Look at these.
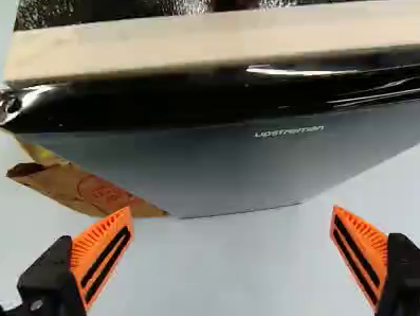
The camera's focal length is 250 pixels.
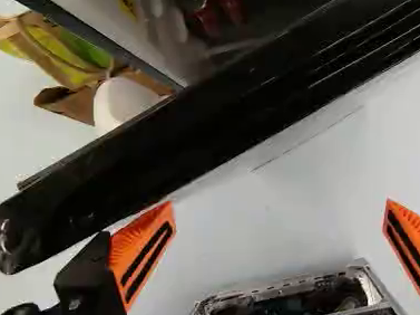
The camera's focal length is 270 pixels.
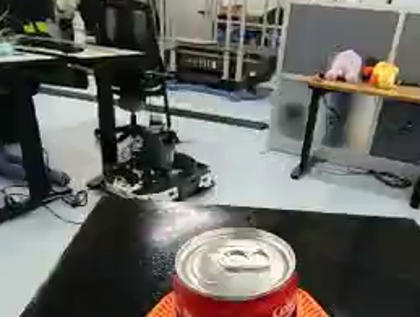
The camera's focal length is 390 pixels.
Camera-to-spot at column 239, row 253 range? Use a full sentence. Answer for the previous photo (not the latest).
In camera coordinates, the spot at column 239, row 253 has a depth of 93.4 cm.

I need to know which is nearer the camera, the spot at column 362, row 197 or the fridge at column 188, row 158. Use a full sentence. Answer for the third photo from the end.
Of the fridge at column 188, row 158 and the spot at column 362, row 197, the one nearer the lens is the fridge at column 188, row 158.

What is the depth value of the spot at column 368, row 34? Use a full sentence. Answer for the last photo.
The distance from the camera to the spot at column 368, row 34 is 295.2 cm.

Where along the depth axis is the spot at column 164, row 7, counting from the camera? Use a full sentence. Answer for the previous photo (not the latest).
The depth at the spot at column 164, row 7 is 39.5 cm.

